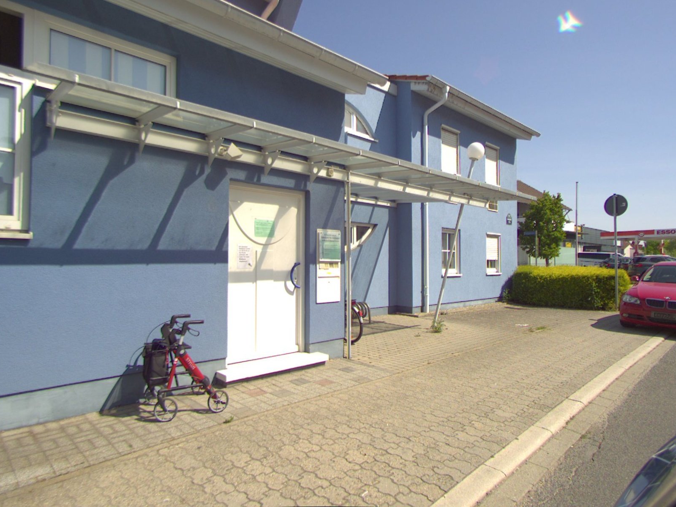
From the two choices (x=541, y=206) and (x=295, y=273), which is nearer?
(x=295, y=273)

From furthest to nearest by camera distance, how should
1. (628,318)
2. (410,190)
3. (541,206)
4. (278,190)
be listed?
1. (541,206)
2. (628,318)
3. (410,190)
4. (278,190)

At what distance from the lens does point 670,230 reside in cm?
4745

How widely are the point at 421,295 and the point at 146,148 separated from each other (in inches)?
312

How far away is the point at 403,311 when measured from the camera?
1064 cm

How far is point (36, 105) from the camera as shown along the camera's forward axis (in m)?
3.54

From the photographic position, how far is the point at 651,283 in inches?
361

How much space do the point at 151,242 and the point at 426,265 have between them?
785cm

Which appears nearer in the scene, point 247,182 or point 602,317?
point 247,182

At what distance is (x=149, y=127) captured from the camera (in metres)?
4.18

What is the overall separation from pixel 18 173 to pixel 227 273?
2210 mm

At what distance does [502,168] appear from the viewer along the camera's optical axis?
14.0m

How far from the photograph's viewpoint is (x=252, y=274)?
17.2 ft

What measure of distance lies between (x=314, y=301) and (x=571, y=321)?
6951 millimetres

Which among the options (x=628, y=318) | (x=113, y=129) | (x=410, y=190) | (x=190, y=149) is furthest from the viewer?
(x=628, y=318)

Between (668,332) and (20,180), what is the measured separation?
420 inches

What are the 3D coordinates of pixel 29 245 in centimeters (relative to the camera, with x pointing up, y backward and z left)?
(7, -348, 260)

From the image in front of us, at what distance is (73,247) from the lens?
3.70m

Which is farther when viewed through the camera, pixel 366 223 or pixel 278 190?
pixel 366 223

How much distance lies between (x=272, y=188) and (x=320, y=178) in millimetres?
719

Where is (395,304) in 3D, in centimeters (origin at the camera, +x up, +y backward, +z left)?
(-127, -1082, -147)

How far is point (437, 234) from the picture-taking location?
1126cm

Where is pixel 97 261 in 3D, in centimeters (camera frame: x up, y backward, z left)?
(-7, -384, 223)
